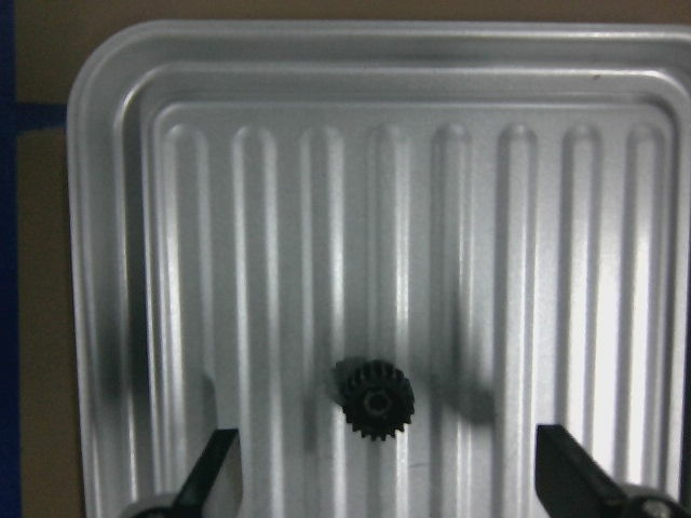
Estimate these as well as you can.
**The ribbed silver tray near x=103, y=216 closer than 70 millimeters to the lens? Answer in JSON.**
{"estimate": false}

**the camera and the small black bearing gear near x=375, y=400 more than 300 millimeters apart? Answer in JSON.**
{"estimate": false}

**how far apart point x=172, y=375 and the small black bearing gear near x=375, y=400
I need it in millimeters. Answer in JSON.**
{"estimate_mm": 64}

